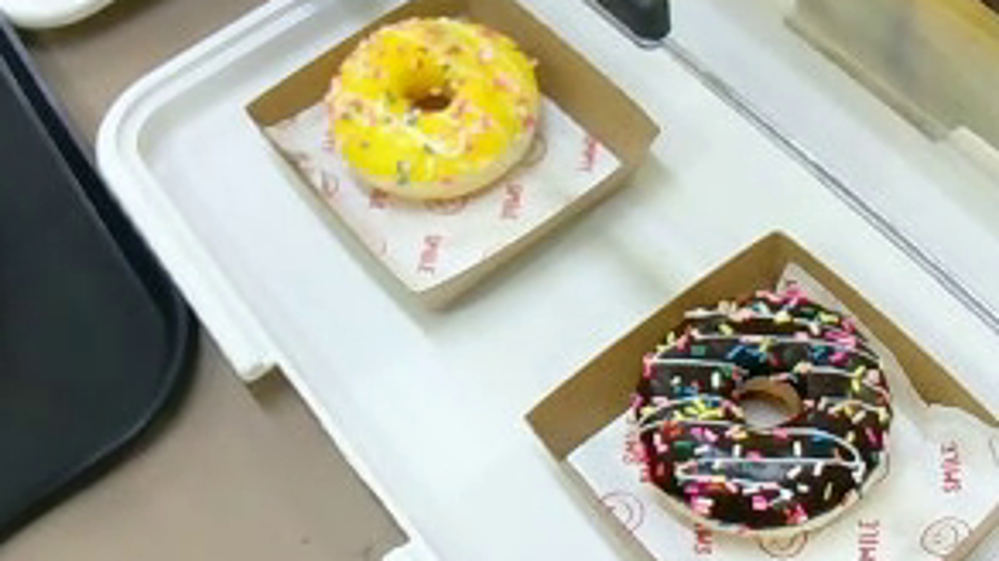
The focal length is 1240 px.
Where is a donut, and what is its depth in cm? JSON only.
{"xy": [788, 350], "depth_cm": 43.4}
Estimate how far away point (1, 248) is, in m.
0.570
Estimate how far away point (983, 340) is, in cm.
46.2
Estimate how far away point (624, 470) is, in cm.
45.2
